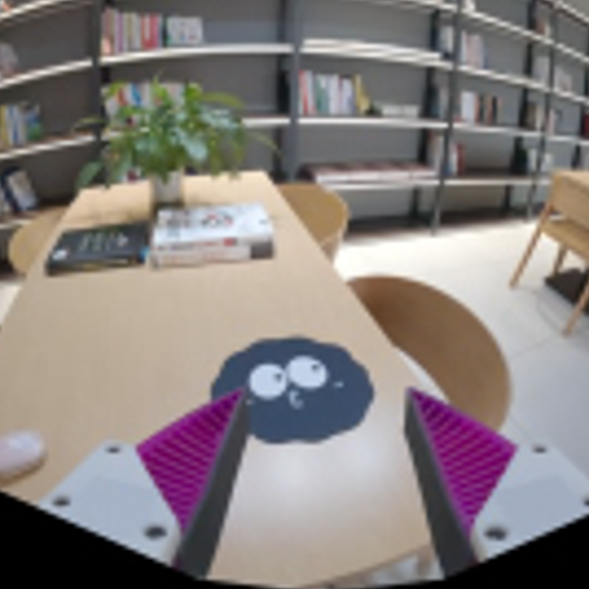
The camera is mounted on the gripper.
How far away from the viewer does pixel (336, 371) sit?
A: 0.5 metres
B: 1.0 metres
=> A
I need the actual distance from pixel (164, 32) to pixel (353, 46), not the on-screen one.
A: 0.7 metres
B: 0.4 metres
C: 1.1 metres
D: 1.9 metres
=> C
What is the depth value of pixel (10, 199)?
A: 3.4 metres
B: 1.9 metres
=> B
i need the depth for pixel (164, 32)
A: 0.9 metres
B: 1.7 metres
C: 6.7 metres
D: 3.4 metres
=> B
